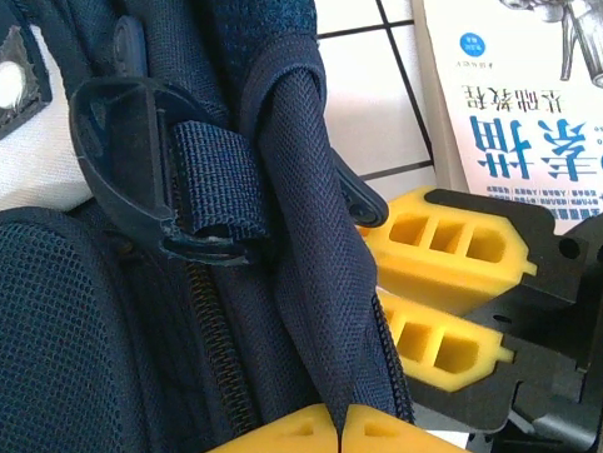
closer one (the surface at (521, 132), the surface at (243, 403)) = surface at (243, 403)
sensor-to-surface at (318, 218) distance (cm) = 9.7
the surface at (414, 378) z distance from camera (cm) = 12.7
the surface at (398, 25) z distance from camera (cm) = 33.5
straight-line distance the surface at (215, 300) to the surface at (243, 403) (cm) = 2.4
